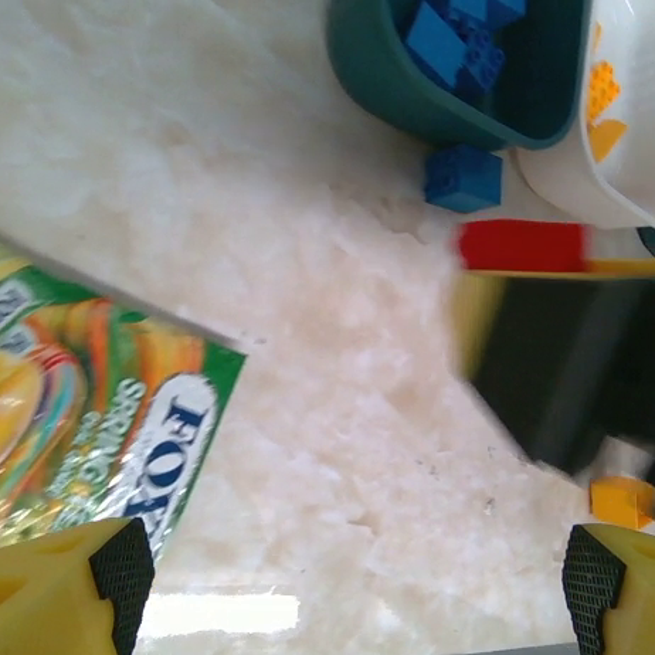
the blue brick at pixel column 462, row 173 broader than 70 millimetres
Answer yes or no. No.
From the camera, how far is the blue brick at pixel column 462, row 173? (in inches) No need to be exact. 13 inches.
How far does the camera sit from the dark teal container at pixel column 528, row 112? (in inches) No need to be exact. 14 inches.
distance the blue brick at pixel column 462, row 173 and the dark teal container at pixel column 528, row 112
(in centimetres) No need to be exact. 7 centimetres.
